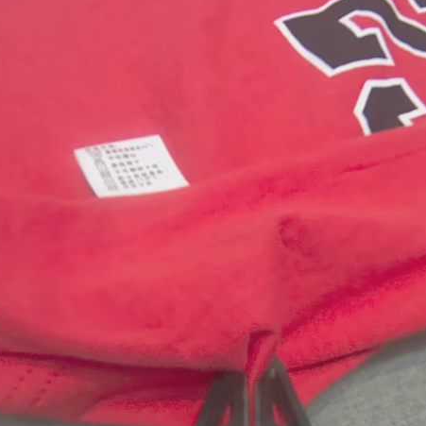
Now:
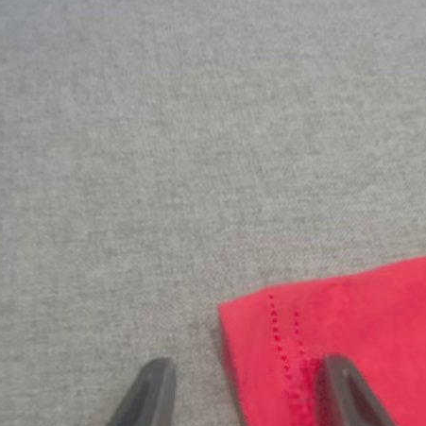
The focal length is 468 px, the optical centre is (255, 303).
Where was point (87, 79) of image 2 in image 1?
out of view
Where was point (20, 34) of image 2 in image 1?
out of view
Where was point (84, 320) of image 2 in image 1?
out of view
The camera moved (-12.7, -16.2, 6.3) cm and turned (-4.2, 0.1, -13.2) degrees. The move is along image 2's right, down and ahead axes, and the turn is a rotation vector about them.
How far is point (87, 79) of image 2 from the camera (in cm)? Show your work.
In image 1: out of view, so can't triangulate
Depth ≈ 14.0 cm
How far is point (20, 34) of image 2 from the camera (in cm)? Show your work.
In image 1: out of view, so can't triangulate
Depth ≈ 14.7 cm
